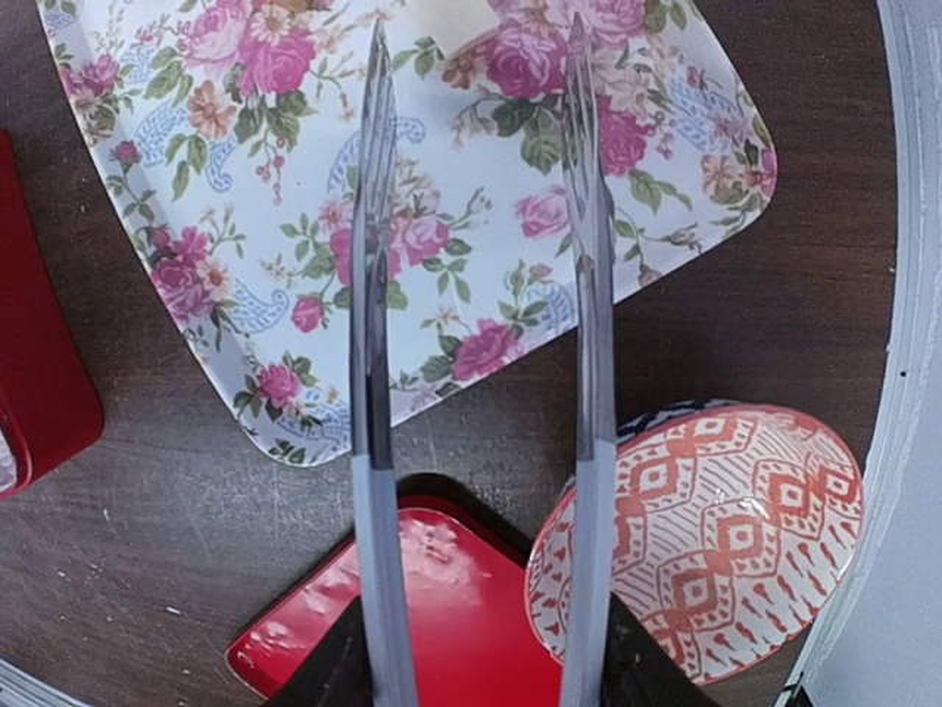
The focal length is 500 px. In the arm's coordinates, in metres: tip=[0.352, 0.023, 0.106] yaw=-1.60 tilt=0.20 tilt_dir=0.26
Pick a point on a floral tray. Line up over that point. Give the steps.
Floral tray: pixel (217, 106)
Going straight down, the gripper lands at: (499, 440)
Error right in the picture ~ -0.102 m
Error up in the picture ~ 0.131 m
Picture right, in the arm's axes = (cos(yaw), sin(yaw)) = (cos(-1.60), sin(-1.60)) = (-0.029, -1.000)
Picture up, in the arm's axes = (-sin(yaw), cos(yaw)) = (1.000, -0.029)
Move = error right * picture right + error up * picture up = -0.102 * (-0.029, -1.000) + 0.131 * (1.000, -0.029) = (0.134, 0.098) m
Target = tip + move = (0.352, 0.023) + (0.134, 0.098) = (0.486, 0.121) m
Length of the move = sqrt(0.134**2 + 0.098**2) = 0.166 m
Lined up already (within 0.02 m)? 0.166 >= 0.02, so no
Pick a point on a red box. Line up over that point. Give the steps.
Red box: pixel (50, 408)
Going straight down, the gripper lands at: (499, 440)
Error right in the picture ~ -0.193 m
Error up in the picture ~ 0.017 m
Picture right, in the arm's axes = (cos(yaw), sin(yaw)) = (cos(-1.60), sin(-1.60)) = (-0.029, -1.000)
Picture up, in the arm's axes = (-sin(yaw), cos(yaw)) = (1.000, -0.029)
Move = error right * picture right + error up * picture up = -0.193 * (-0.029, -1.000) + 0.017 * (1.000, -0.029) = (0.023, 0.193) m
Target = tip + move = (0.352, 0.023) + (0.023, 0.193) = (0.375, 0.216) m
Length of the move = sqrt(0.023**2 + 0.193**2) = 0.194 m
Lined up already (within 0.02 m)? 0.194 >= 0.02, so no
